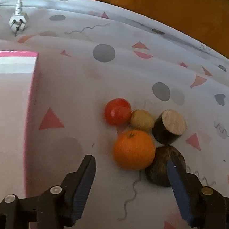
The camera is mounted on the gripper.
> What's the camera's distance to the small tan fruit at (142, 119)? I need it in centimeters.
17.1
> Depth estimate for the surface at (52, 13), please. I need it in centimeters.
25.5
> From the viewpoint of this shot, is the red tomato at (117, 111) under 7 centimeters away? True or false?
false
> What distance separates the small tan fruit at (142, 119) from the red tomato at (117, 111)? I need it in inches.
1.1
